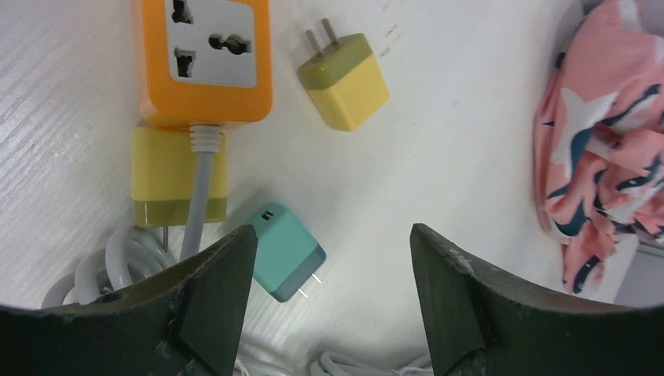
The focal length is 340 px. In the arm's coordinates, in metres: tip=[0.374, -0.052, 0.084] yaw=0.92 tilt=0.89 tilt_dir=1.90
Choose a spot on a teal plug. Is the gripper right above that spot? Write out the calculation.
Teal plug: pixel (291, 256)
Where the gripper would land: (280, 208)
Gap right in the image ~ 0.002 m
Gap up in the image ~ -0.027 m
Image right, in the arm's axes = (cos(yaw), sin(yaw)) = (cos(0.92), sin(0.92)) = (0.606, 0.796)
Image up, in the arm's axes = (-sin(yaw), cos(yaw)) = (-0.796, 0.606)
Move = gap right * image right + gap up * image up = 0.002 * (0.606, 0.796) + (-0.027) * (-0.796, 0.606) = (0.023, -0.015) m
Target = tip + move = (0.374, -0.052) + (0.023, -0.015) = (0.397, -0.067) m
Distance to move = sqrt(0.023**2 + (-0.015)**2) = 0.027 m
Lined up (within 0.02 m)? 0.027 >= 0.02, so no
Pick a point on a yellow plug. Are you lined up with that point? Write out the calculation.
Yellow plug: pixel (342, 81)
Where the gripper would land: (280, 208)
Gap right in the image ~ 0.036 m
Gap up in the image ~ 0.070 m
Image right, in the arm's axes = (cos(yaw), sin(yaw)) = (cos(0.92), sin(0.92)) = (0.606, 0.796)
Image up, in the arm's axes = (-sin(yaw), cos(yaw)) = (-0.796, 0.606)
Move = gap right * image right + gap up * image up = 0.036 * (0.606, 0.796) + 0.070 * (-0.796, 0.606) = (-0.034, 0.071) m
Target = tip + move = (0.374, -0.052) + (-0.034, 0.071) = (0.340, 0.019) m
Distance to move = sqrt((-0.034)**2 + 0.071**2) = 0.079 m
Lined up (within 0.02 m)? 0.079 >= 0.02, so no
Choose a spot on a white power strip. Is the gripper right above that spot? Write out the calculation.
White power strip: pixel (208, 23)
Where the gripper would land: (280, 208)
Gap right in the image ~ -0.042 m
Gap up in the image ~ 0.085 m
Image right, in the arm's axes = (cos(yaw), sin(yaw)) = (cos(0.92), sin(0.92)) = (0.606, 0.796)
Image up, in the arm's axes = (-sin(yaw), cos(yaw)) = (-0.796, 0.606)
Move = gap right * image right + gap up * image up = -0.042 * (0.606, 0.796) + 0.085 * (-0.796, 0.606) = (-0.093, 0.018) m
Target = tip + move = (0.374, -0.052) + (-0.093, 0.018) = (0.281, -0.034) m
Distance to move = sqrt((-0.093)**2 + 0.018**2) = 0.095 m
Lined up (within 0.02 m)? 0.095 >= 0.02, so no
